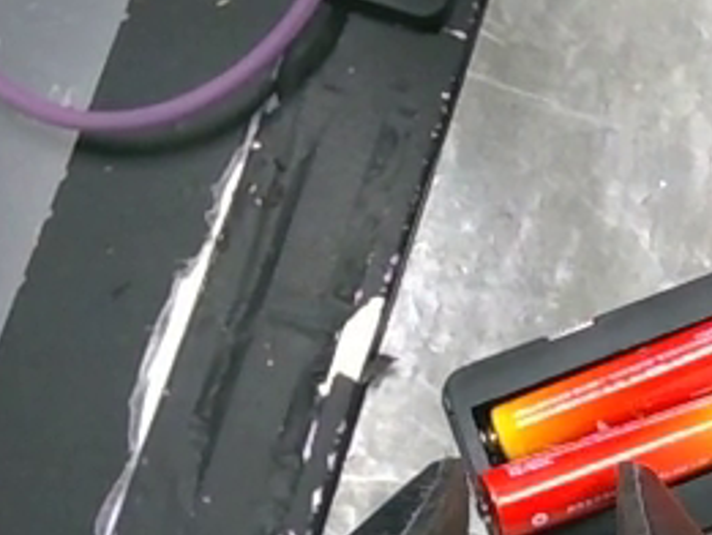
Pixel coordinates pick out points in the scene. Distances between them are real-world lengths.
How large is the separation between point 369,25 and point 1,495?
0.676ft

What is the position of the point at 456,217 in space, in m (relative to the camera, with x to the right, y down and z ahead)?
(0.036, -0.018, 0.389)

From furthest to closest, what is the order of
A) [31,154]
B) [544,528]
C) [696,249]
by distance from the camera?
[31,154] → [696,249] → [544,528]

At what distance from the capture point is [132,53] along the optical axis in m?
0.411

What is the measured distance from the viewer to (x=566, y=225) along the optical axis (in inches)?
15.14

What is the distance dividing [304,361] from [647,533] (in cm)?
27.1

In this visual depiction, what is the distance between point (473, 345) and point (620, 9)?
0.469ft

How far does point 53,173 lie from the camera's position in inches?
15.76

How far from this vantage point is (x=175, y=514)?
364 millimetres

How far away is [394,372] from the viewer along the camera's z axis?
1.228 feet

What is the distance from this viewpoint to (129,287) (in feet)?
1.267

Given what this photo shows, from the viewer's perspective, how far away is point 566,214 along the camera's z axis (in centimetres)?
38.6

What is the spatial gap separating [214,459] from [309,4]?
159 mm

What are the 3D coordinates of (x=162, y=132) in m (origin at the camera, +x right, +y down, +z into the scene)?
(-0.065, -0.046, 0.400)

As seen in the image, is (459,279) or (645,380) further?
(459,279)

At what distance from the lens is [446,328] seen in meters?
0.377

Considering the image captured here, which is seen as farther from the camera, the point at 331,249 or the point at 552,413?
the point at 331,249

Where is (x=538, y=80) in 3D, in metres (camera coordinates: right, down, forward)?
(0.068, -0.070, 0.401)

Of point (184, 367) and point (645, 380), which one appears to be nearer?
point (645, 380)

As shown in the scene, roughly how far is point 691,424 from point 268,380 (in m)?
0.241

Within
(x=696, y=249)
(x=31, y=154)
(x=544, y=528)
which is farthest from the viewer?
(x=31, y=154)

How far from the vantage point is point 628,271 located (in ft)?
1.239

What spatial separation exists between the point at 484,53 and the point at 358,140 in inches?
2.28
